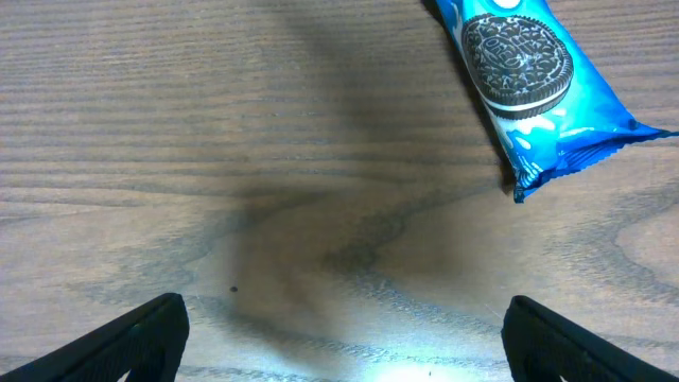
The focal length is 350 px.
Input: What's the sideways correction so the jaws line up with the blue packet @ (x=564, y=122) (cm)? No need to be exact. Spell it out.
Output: Right eight centimetres.
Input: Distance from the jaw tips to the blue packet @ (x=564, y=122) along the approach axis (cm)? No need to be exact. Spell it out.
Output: Six centimetres.
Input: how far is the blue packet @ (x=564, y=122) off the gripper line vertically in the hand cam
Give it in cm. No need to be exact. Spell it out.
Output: Up four centimetres.
